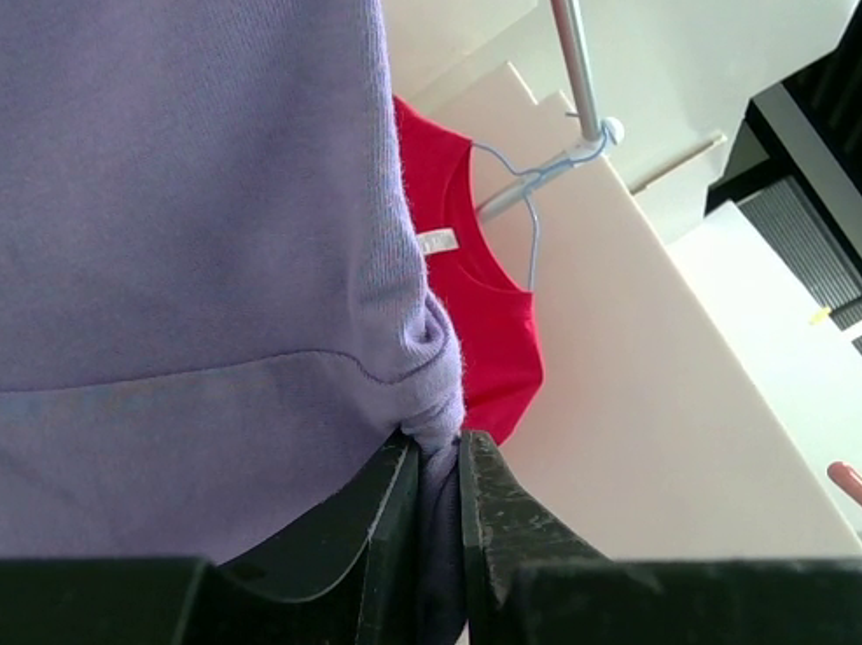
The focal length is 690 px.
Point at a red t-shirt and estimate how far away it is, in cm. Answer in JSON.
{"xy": [490, 312], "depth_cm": 69.9}
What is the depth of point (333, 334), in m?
0.149
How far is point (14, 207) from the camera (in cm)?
14.4
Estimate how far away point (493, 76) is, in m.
0.925
